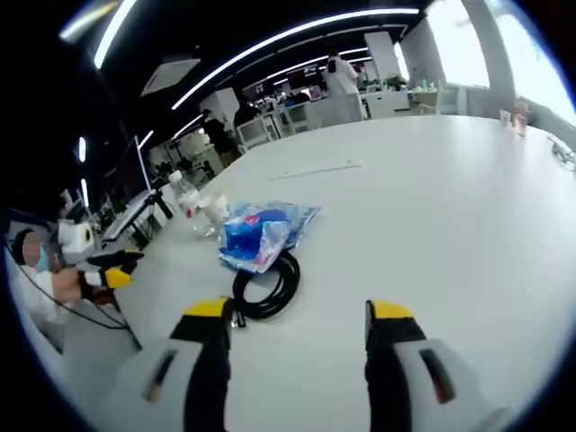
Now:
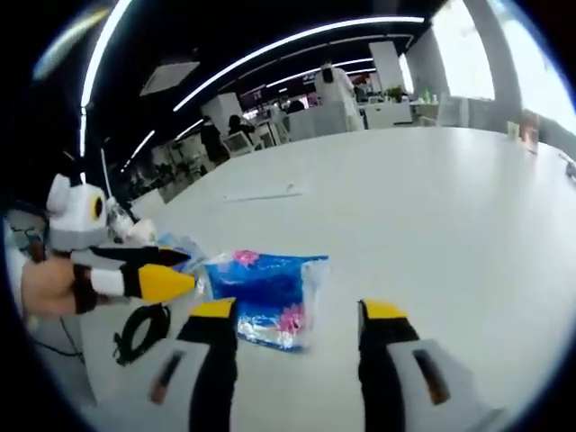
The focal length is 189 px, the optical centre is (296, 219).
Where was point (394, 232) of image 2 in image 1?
[437, 183]
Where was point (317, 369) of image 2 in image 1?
[433, 247]
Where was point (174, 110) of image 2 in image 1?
[172, 108]
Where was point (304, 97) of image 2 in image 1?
[306, 89]
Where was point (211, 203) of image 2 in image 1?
[270, 180]
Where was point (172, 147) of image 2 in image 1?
[169, 146]
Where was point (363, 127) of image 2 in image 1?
[366, 116]
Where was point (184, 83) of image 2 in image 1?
[184, 80]
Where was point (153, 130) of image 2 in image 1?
[152, 130]
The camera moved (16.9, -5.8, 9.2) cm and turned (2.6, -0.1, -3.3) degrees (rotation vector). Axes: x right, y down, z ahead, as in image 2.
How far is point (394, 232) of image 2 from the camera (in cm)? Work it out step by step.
Same point in image 1: (437, 183)
Lens distortion: too large to triangulate
Estimated depth ~ 21.0 cm
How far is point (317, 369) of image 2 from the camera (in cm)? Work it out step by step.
Same point in image 1: (433, 247)
Lens distortion: too large to triangulate
Estimated depth ~ 11.2 cm
